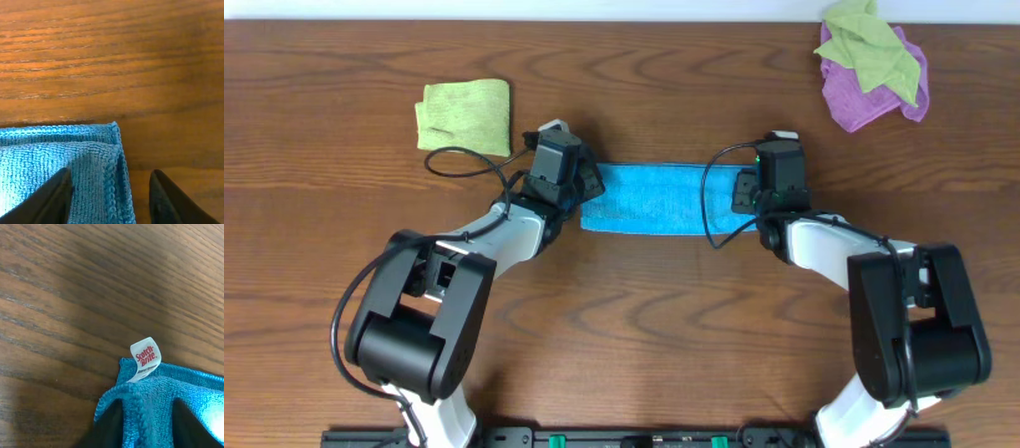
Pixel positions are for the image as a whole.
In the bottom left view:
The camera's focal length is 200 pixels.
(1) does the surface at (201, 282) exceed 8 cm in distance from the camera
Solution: yep
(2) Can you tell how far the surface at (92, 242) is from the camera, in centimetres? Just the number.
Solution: 13.0
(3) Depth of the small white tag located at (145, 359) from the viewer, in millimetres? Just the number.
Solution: 127
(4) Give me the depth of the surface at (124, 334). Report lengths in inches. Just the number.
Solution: 5.1
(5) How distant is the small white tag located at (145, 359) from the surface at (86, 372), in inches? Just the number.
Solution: 1.4
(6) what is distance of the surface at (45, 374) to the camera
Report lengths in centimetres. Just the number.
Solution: 11.1
